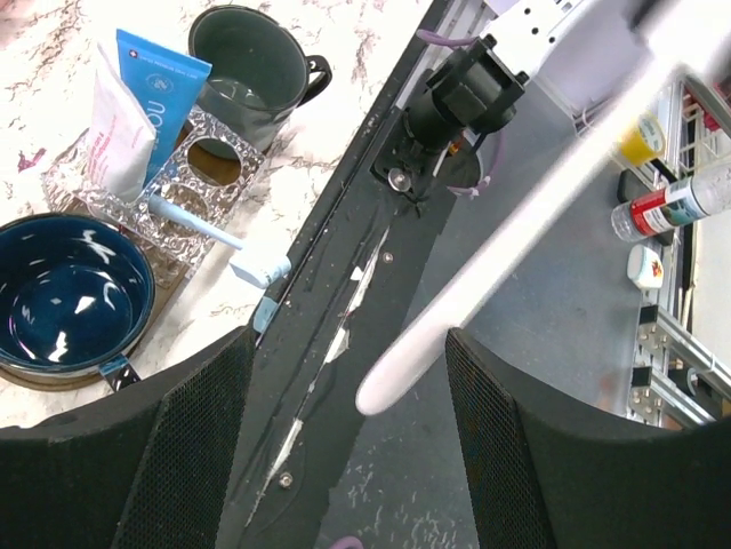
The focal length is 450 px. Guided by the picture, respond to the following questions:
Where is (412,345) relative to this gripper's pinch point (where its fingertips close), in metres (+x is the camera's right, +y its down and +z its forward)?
(0.022, 0.005, 0.011)

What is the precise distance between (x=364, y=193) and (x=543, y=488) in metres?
0.454

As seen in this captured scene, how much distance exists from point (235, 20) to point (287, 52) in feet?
0.144

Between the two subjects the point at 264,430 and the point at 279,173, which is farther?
the point at 279,173

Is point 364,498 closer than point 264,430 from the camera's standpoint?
No

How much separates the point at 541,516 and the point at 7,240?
284mm

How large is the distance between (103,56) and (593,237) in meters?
0.684

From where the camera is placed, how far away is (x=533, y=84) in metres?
0.722

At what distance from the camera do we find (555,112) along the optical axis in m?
0.734

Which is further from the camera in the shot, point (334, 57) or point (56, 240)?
point (334, 57)

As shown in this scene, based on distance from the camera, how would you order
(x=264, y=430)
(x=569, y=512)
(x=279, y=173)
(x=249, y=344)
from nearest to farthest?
(x=569, y=512)
(x=249, y=344)
(x=264, y=430)
(x=279, y=173)

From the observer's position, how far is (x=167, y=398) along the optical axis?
8.7cm

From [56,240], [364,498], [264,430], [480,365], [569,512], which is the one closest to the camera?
[569,512]

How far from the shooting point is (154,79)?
0.243m

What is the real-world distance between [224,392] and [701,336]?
2660 mm

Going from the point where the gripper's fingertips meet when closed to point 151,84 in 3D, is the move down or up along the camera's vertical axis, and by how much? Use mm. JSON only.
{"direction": "up", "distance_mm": 127}

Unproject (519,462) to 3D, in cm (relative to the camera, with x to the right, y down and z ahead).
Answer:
(2.6, 3.1, 7.6)

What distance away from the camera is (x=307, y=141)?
1.571ft

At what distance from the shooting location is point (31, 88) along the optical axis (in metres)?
0.356

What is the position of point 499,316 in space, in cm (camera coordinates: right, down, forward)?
(16.1, 4.5, 55.3)

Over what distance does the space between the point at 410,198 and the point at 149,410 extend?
0.467 metres

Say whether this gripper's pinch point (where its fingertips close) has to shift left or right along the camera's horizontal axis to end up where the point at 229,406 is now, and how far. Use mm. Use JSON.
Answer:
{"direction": "left", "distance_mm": 32}

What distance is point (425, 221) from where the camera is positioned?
0.532m

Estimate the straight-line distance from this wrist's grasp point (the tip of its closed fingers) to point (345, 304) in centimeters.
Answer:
30.4

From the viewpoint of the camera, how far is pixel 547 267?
62.4 centimetres

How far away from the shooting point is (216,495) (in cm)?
11.2

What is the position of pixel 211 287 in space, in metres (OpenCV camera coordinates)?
(-0.137, 0.007, 0.390)
